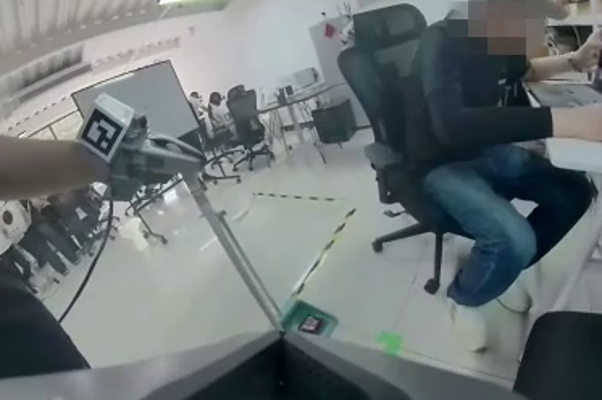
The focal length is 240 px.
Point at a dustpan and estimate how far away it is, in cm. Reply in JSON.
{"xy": [309, 321], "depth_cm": 106.5}
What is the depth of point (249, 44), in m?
3.72
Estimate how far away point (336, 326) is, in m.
1.02
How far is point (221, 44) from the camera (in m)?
4.03
